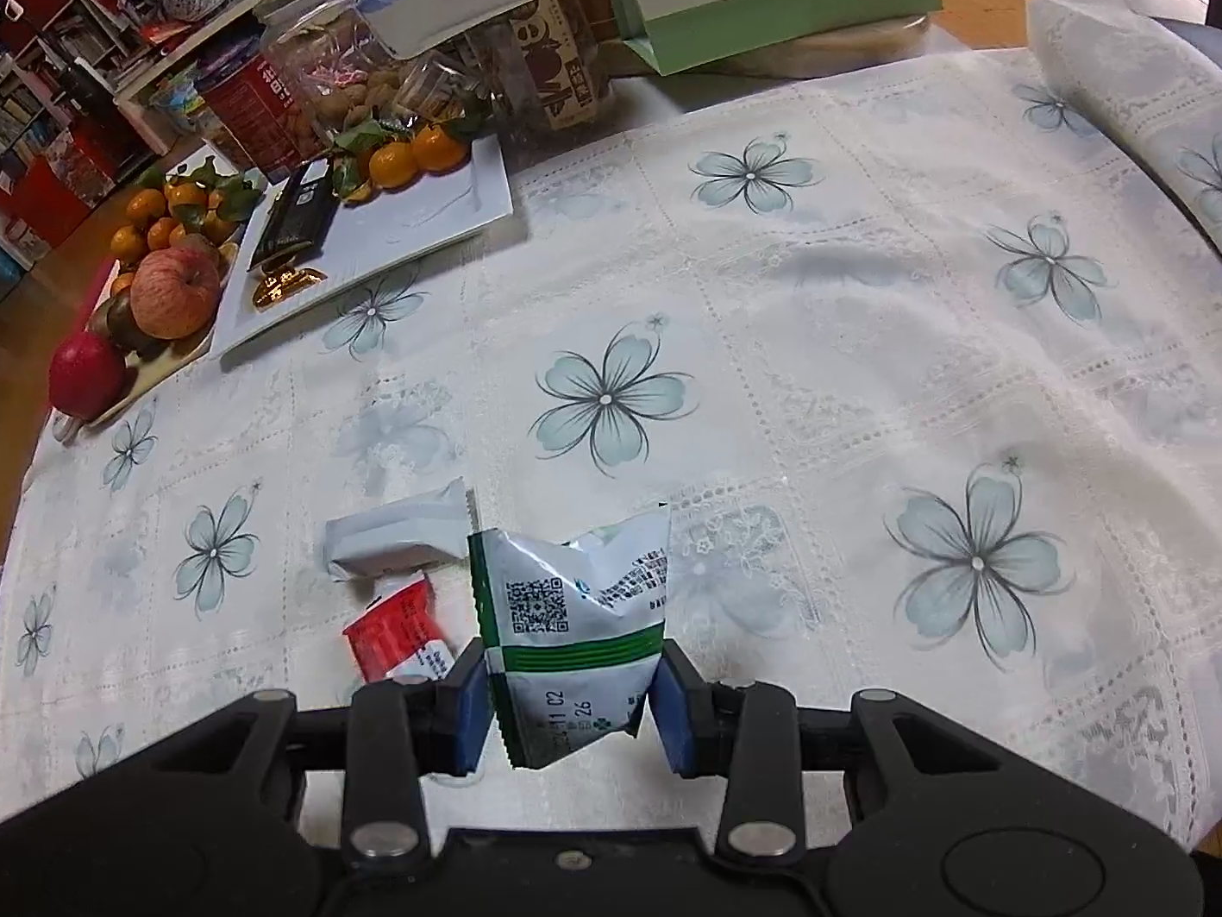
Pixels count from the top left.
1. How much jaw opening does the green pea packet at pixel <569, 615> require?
Roughly 3.5 centimetres.
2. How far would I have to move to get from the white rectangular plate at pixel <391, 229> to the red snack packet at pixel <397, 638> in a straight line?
That's roughly 30.9 centimetres.
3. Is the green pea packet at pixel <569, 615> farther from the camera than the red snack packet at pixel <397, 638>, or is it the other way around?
It's the red snack packet.
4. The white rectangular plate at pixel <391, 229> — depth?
Close to 42.9 centimetres.
